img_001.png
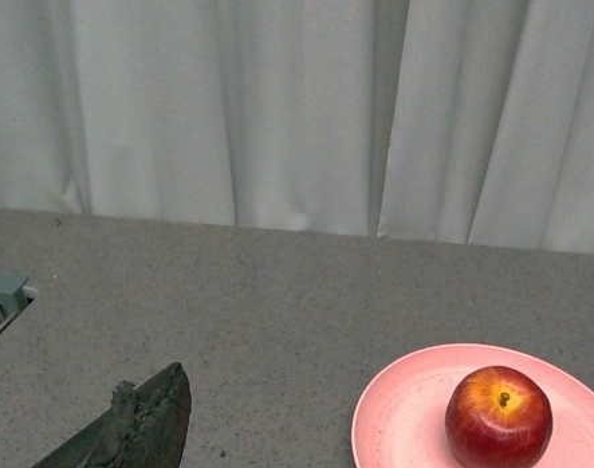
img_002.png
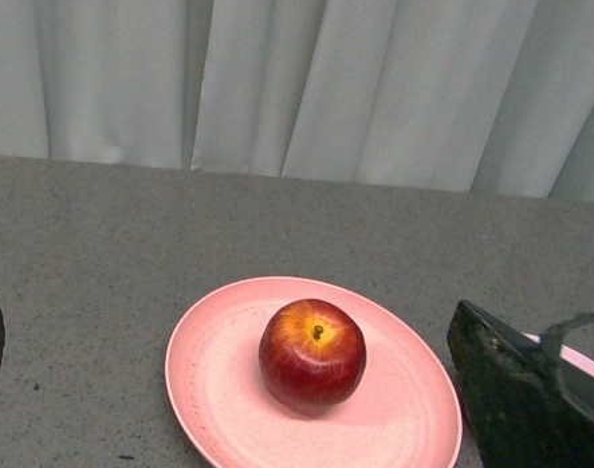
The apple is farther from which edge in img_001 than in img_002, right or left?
left
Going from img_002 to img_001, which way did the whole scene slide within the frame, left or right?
right
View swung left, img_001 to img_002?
no
